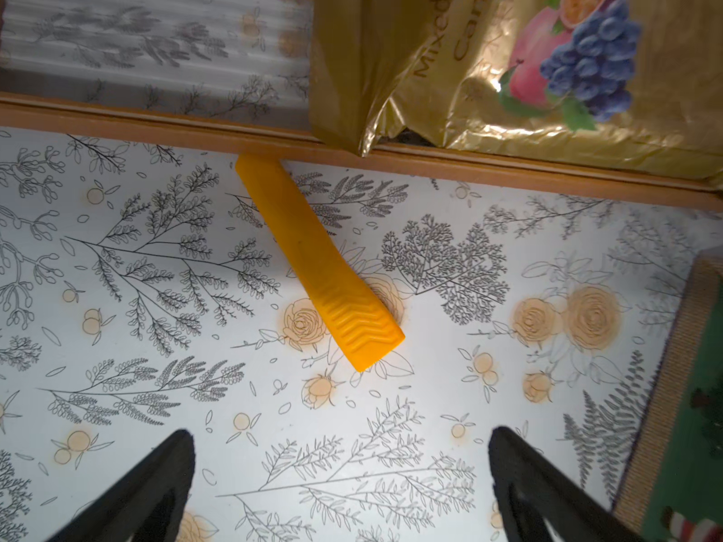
Depth of the spot at column 285, row 308 from the viewer?
18.0 cm
Find the distance between the spot at column 392, row 341 and the camera.
17.3 cm
Range to the spot at column 469, row 456?
19.4 cm
